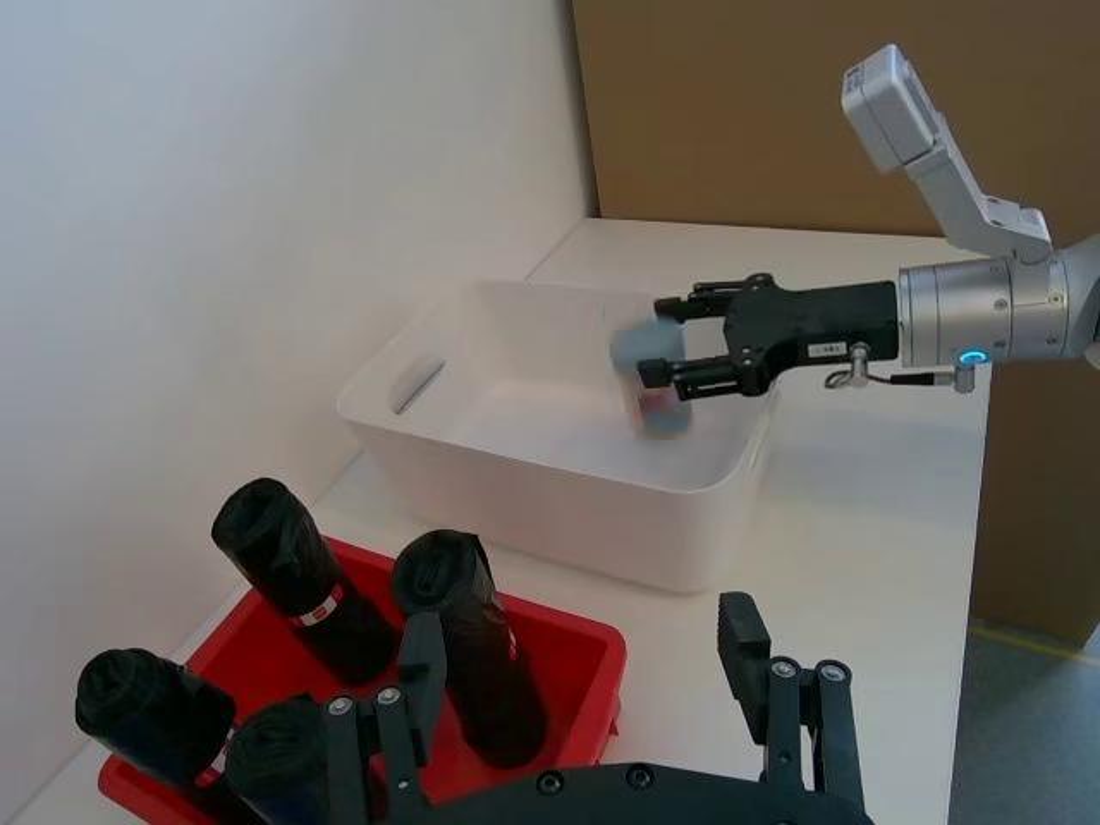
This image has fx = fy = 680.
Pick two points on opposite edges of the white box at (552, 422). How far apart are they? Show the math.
Physical size: about 21.6 cm
Edges: (519, 548), (588, 289)
Apparent size = sqrt((588 - 519)^2 + (548 - 289)^2) = 268 px
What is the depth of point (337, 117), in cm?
54.2
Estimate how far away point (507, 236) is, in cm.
78.4
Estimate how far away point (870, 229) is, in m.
0.761
